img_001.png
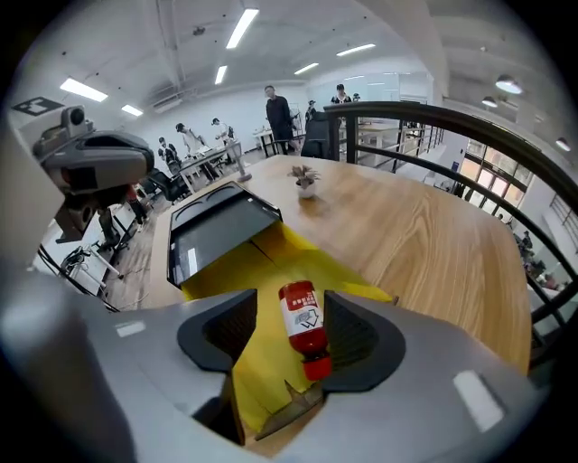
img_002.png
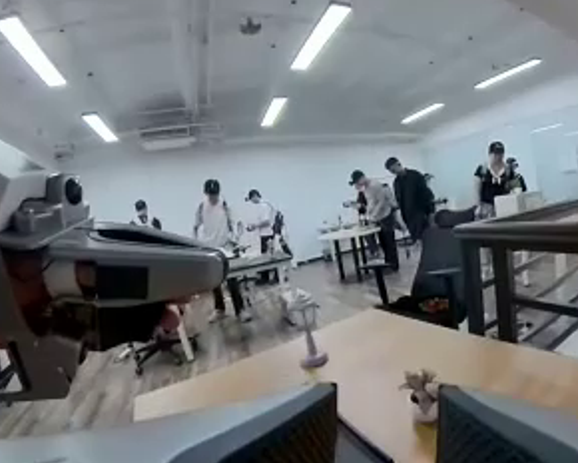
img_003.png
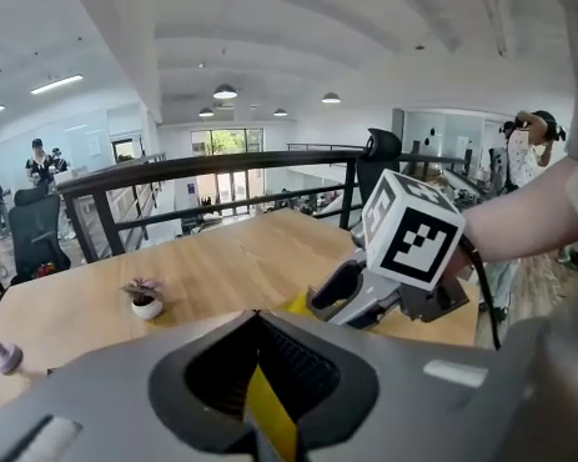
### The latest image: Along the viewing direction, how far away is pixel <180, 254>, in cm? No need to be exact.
53 centimeters

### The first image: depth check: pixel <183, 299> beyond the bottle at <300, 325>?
yes

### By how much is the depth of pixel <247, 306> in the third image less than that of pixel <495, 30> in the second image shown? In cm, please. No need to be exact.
316 centimeters

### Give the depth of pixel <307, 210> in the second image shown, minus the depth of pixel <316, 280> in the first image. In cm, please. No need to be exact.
673 centimeters

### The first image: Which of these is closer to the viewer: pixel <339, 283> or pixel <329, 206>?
pixel <339, 283>

